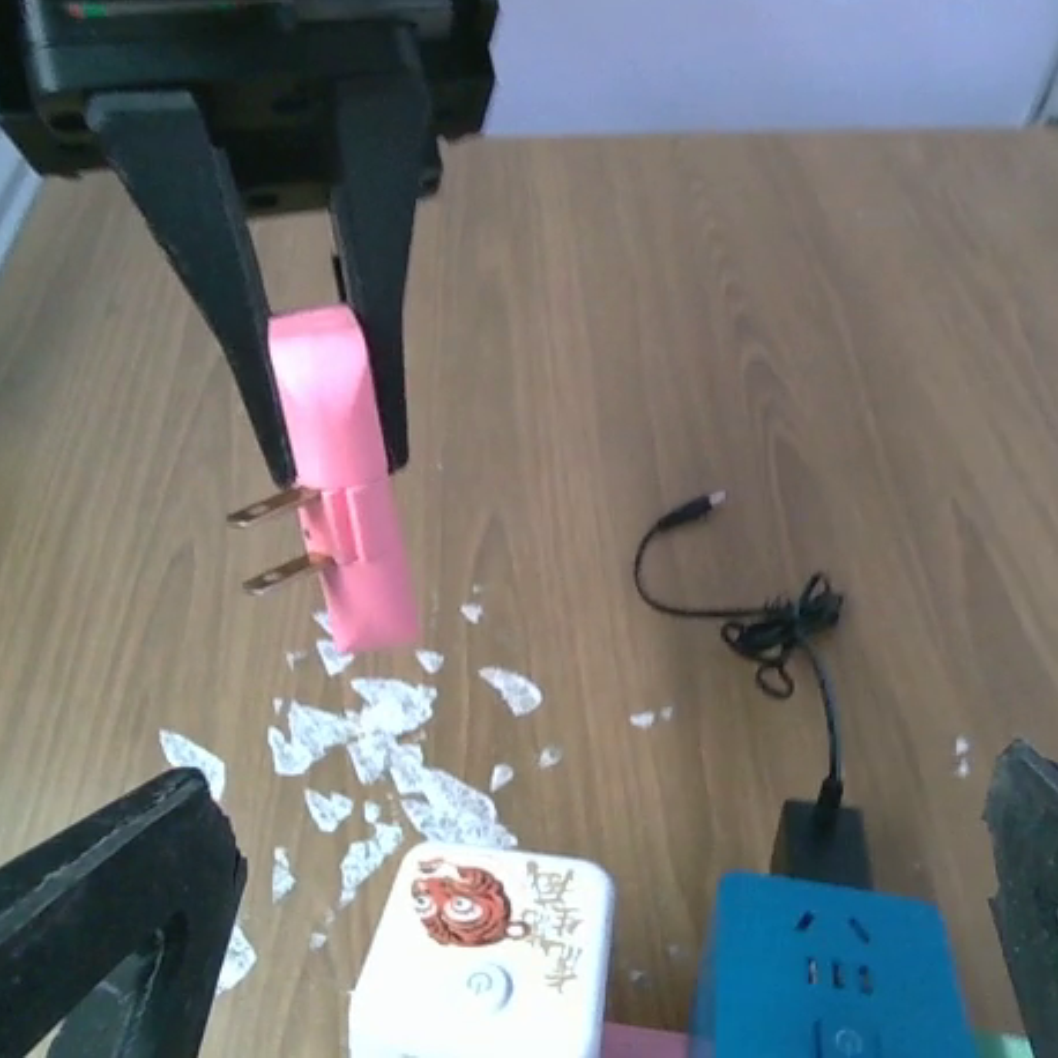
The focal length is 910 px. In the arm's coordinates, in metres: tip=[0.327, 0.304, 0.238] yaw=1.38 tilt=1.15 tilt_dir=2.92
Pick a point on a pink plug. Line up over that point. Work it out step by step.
Pink plug: at (352, 555)
Going straight down, the gripper lands at: (572, 1041)
Gap right in the picture ≈ -0.044 m
Gap up in the picture ≈ 0.064 m
Picture right, in the arm's axes = (cos(yaw), sin(yaw)) = (cos(1.38), sin(1.38)) = (0.190, 0.982)
Picture up, in the arm's axes = (-sin(yaw), cos(yaw)) = (-0.982, 0.190)
Move = gap right × picture right + gap up × picture up = -0.044 × (0.190, 0.982) + 0.064 × (-0.982, 0.190) = (-0.071, -0.031) m
New position = tip + move = (0.327, 0.304) + (-0.071, -0.031) = (0.256, 0.273) m
Distance to move = √((-0.071)² + (-0.031)²) = 0.077 m
Lined up before moving (within 0.02 m)? 0.077 ≥ 0.02, so no
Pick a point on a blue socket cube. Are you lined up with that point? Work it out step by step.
Blue socket cube: at (837, 980)
Going straight down, the gripper lands at: (572, 1041)
Gap right in the picture ≈ 0.064 m
Gap up in the picture ≈ 0.014 m
Picture right, in the arm's axes = (cos(yaw), sin(yaw)) = (cos(1.38), sin(1.38)) = (0.190, 0.982)
Picture up, in the arm's axes = (-sin(yaw), cos(yaw)) = (-0.982, 0.190)
Move = gap right × picture right + gap up × picture up = 0.064 × (0.190, 0.982) + 0.014 × (-0.982, 0.190) = (-0.002, 0.066) m
New position = tip + move = (0.327, 0.304) + (-0.002, 0.066) = (0.325, 0.370) m
Distance to move = √((-0.002)² + 0.066²) = 0.066 m
Lined up (within 0.02 m)? 0.066 ≥ 0.02, so no
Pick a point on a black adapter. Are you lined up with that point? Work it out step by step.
Black adapter: at (823, 837)
Going straight down, the gripper lands at: (572, 1041)
Gap right in the picture ≈ 0.078 m
Gap up in the picture ≈ 0.064 m
Picture right, in the arm's axes = (cos(yaw), sin(yaw)) = (cos(1.38), sin(1.38)) = (0.190, 0.982)
Picture up, in the arm's axes = (-sin(yaw), cos(yaw)) = (-0.982, 0.190)
Move = gap right × picture right + gap up × picture up = 0.078 × (0.190, 0.982) + 0.064 × (-0.982, 0.190) = (-0.048, 0.089) m
New position = tip + move = (0.327, 0.304) + (-0.048, 0.089) = (0.279, 0.393) m
Distance to move = √((-0.048)² + 0.089²) = 0.101 m
Lined up (within 0.02 m)? 0.101 ≥ 0.02, so no
